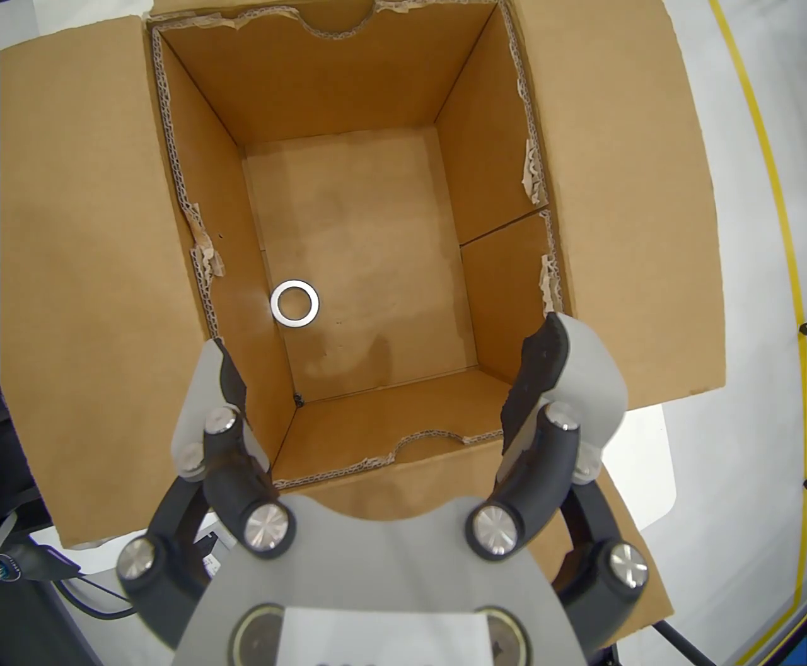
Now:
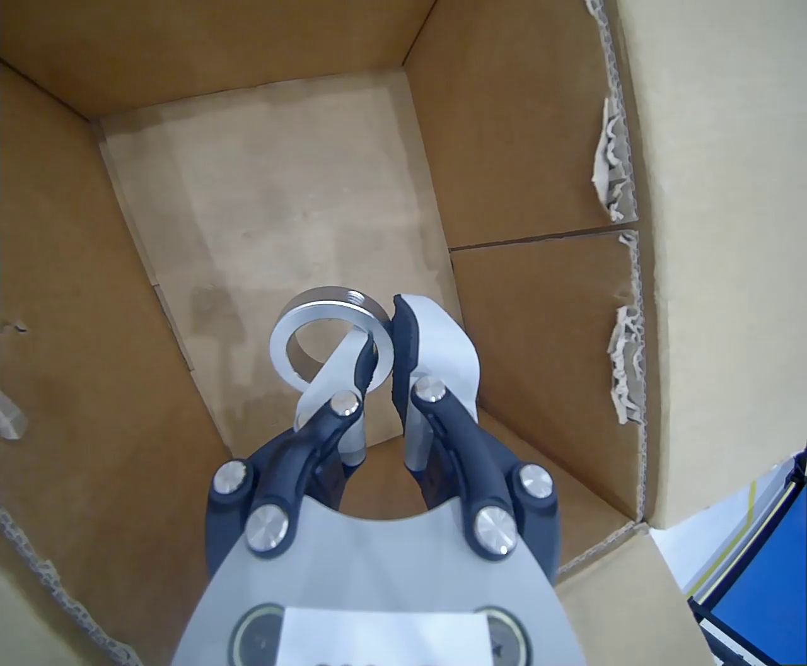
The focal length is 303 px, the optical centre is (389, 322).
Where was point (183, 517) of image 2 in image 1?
[267, 379]
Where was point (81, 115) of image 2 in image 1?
[236, 141]
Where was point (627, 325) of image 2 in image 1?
[548, 267]
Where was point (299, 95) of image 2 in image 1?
[366, 139]
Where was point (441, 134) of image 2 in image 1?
[455, 165]
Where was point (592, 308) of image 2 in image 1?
[532, 262]
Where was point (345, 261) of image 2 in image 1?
[384, 246]
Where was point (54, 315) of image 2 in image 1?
[229, 238]
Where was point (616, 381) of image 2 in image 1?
[545, 304]
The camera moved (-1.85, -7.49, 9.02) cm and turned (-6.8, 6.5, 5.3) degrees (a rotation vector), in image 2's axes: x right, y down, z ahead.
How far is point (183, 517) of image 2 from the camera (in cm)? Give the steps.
In image 1: (267, 379)
Lens distortion: small
Corrected for the turn = (267, 379) rotated by (6.8, -6.5, -5.3) degrees = (232, 357)
Parallax in y = 357 − 517 = -160 px
Pixels from centre = 357 − 322 = 35 px
Depth = (focal length × move down − pixels from centre × move ahead) ÷ parallax = (303 × (-7.49) − 35 × 9.02) ÷ (-160) = (-2269.47 − 315.7) ÷ (-160) = -2585.17 ÷ (-160) = 16.2 cm
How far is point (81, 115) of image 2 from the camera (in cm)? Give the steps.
In image 1: (236, 141)
Lens distortion: too large to triangulate
Depth ≈ 16.8 cm
